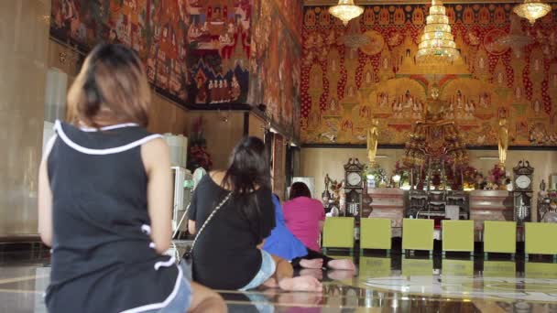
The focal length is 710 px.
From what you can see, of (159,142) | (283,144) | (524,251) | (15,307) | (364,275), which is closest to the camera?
(159,142)

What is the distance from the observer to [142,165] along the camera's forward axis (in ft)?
5.86

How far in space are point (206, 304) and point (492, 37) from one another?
72.7 feet

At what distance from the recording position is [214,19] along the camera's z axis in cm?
1573

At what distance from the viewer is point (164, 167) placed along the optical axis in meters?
1.79

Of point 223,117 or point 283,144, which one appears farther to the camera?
point 283,144

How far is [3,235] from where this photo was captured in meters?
8.04

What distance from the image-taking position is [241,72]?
51.3 ft

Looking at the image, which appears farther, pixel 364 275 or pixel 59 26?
pixel 59 26

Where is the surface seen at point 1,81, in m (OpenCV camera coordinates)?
(-3.16, -0.85, 8.09)

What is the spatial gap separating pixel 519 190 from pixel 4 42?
405 inches

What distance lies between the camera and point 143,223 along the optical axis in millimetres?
1847

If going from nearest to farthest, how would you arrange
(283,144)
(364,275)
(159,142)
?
(159,142) < (364,275) < (283,144)

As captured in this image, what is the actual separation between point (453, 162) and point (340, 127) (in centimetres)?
522

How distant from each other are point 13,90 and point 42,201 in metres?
6.88

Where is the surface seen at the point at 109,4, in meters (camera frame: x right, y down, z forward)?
(-2.73, -2.46, 11.46)

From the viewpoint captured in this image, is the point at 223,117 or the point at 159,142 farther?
the point at 223,117

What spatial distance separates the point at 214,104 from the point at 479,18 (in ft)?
36.3

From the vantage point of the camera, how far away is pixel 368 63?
23.0 m

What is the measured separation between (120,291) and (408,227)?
1110 centimetres

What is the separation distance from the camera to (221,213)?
3.99 meters

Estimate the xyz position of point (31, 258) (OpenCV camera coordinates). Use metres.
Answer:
(-2.66, 1.10, 7.66)

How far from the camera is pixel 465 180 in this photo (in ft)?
60.6
